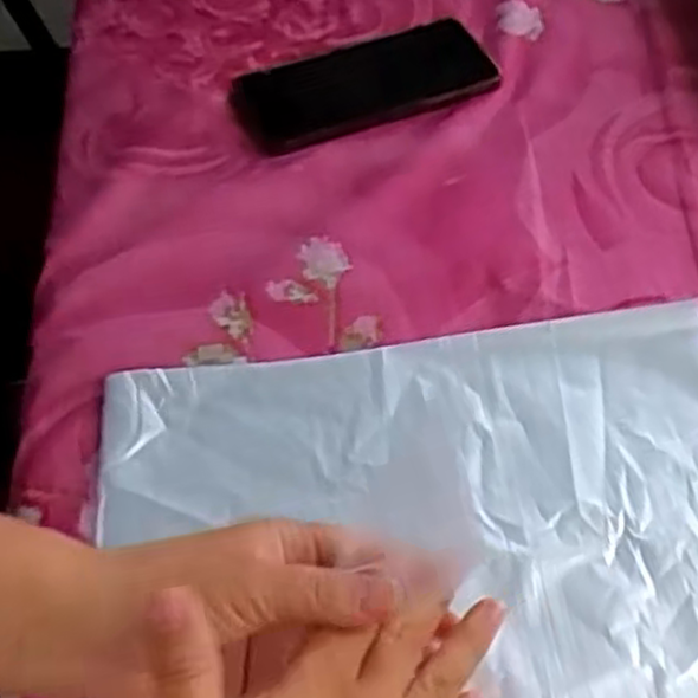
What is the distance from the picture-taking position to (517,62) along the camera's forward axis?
0.60 metres

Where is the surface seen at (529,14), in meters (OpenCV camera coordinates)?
(0.124, -0.229, 0.619)

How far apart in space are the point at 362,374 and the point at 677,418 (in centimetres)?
15.7

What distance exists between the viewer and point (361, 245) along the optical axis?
20.42 inches

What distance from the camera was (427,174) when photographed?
0.54 meters

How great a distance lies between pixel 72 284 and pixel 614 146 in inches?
13.09

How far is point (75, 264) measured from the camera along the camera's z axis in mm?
523

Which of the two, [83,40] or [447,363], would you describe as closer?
[447,363]

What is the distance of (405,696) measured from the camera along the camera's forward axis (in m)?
0.31

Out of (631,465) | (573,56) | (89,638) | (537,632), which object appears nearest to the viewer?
(89,638)

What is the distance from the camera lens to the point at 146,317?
493 mm

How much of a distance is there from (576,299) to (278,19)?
304 mm

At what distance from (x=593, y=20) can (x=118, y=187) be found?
34.3cm

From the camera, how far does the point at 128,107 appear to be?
0.59 meters

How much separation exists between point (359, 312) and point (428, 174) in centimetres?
11.6

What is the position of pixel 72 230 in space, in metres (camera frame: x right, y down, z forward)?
(-0.160, -0.069, 0.535)

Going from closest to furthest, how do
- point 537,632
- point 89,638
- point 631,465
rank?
point 89,638, point 537,632, point 631,465

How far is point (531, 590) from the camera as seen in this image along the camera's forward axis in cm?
38.7

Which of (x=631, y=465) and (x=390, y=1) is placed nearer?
(x=631, y=465)

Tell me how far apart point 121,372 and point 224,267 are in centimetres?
8.5

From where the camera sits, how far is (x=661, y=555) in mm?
392

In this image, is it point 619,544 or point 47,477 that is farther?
point 47,477

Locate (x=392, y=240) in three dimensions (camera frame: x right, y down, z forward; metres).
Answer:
(0.025, -0.062, 0.517)
